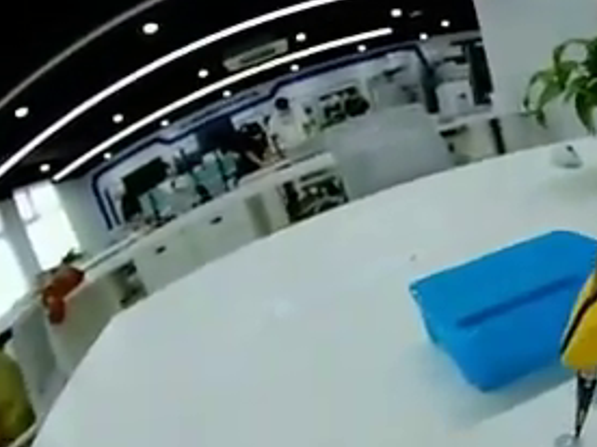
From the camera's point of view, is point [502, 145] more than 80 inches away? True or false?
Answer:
true
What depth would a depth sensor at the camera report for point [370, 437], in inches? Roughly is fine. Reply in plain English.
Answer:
11 inches from the camera.
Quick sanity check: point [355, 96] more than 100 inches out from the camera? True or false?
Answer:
true
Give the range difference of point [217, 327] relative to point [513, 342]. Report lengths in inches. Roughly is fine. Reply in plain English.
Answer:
Roughly 15 inches farther from the camera.
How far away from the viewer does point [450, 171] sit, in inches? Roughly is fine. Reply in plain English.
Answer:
It's roughly 44 inches from the lens.
